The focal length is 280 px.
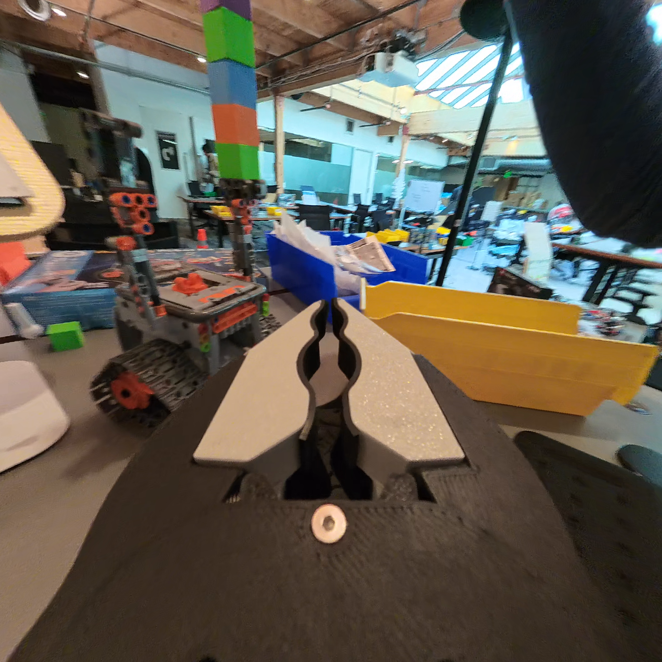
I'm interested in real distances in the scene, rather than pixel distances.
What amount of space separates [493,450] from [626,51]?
32.8 centimetres

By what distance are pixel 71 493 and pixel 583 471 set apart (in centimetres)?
38.7

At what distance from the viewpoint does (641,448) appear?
0.274 m

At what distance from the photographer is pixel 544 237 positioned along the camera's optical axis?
1851 mm

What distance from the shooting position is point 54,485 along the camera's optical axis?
197 mm

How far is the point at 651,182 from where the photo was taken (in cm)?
26.8

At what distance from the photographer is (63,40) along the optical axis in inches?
184.12

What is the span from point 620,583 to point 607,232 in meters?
0.365

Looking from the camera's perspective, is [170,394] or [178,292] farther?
[178,292]

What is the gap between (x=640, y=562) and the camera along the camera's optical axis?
0.550 feet

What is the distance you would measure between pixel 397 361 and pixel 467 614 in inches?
2.40

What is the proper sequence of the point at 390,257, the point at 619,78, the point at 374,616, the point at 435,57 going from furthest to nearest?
the point at 435,57
the point at 390,257
the point at 619,78
the point at 374,616

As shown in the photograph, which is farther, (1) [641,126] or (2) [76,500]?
(1) [641,126]

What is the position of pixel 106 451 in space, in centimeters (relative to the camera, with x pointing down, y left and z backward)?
(9.7, 18.1, -22.3)

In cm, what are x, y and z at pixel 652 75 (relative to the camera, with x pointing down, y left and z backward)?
(-19.0, -23.9, -20.6)

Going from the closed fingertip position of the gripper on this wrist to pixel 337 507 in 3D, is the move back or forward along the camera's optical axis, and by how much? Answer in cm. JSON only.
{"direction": "back", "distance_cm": 10.0}

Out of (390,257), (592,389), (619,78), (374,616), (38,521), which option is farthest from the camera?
(390,257)

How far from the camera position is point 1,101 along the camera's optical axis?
422.5cm

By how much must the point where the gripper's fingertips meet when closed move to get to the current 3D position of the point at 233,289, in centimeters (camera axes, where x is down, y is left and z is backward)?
(-2.1, 8.7, -9.7)

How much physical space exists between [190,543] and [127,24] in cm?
683.6

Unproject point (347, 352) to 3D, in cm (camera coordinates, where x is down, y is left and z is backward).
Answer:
(0.8, -0.6, -10.2)

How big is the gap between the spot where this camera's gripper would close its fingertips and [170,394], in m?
0.144

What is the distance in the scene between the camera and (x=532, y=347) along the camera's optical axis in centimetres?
27.4

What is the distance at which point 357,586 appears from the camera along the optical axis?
0.042m

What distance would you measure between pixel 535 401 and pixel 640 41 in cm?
31.0

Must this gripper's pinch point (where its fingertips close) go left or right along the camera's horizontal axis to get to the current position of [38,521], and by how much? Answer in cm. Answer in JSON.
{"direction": "left", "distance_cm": 18.6}

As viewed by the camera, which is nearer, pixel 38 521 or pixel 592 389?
pixel 38 521
